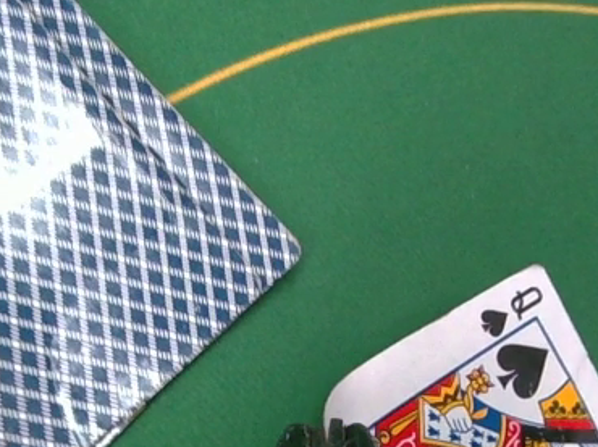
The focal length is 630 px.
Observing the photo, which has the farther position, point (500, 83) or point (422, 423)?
point (500, 83)

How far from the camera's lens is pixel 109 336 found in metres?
0.104

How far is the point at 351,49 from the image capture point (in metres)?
0.135

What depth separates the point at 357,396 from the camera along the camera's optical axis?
4.55 inches

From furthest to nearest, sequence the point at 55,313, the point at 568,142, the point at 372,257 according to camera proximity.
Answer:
1. the point at 568,142
2. the point at 372,257
3. the point at 55,313

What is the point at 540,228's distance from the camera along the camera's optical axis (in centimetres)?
13.9

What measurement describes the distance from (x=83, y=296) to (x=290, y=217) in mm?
41

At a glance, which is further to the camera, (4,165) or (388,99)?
(388,99)

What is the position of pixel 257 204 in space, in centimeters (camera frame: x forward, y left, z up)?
(11.3, 0.7, 0.3)

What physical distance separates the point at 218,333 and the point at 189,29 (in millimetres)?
60

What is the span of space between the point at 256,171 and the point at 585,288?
0.078 m

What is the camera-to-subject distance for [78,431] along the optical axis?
10.0cm

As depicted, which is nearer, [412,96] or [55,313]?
[55,313]

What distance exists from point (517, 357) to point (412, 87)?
0.201 feet

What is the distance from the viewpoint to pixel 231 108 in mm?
124

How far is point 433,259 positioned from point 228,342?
1.80 inches

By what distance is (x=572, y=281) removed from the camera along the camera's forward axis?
0.138 metres

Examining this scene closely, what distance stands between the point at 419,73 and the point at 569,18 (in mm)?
48

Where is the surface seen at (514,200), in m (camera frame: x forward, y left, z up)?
(0.138, -0.048, 0.005)

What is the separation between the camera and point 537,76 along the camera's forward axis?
0.487ft

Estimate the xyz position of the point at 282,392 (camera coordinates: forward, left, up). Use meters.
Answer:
(0.114, 0.003, -0.031)

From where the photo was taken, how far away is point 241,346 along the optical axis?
11.4 centimetres

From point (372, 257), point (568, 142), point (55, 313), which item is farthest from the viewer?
point (568, 142)
